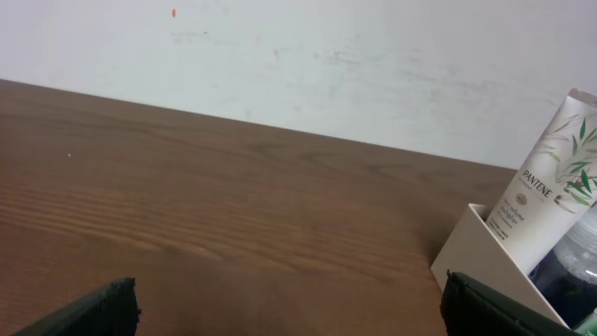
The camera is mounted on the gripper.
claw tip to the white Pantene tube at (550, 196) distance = 244 millimetres
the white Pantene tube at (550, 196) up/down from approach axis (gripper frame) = 43 millimetres down
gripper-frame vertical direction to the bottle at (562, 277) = down
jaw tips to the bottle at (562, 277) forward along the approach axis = 122 millimetres
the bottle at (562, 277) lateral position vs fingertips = 222 millimetres to the right
